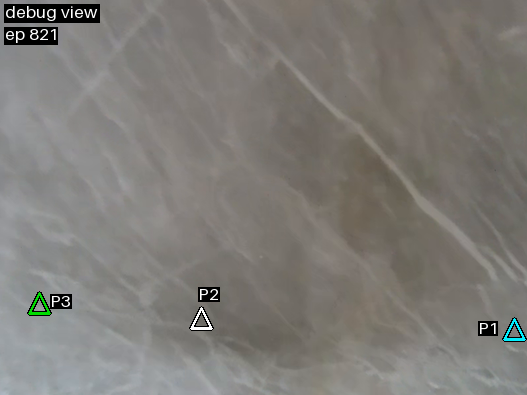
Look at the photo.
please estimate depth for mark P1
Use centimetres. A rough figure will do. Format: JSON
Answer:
{"value_cm": 13}
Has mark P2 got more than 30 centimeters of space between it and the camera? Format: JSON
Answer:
{"value": false}
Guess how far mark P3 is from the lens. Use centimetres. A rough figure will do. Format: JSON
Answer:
{"value_cm": 11}
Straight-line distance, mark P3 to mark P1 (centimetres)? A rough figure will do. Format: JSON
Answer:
{"value_cm": 13}
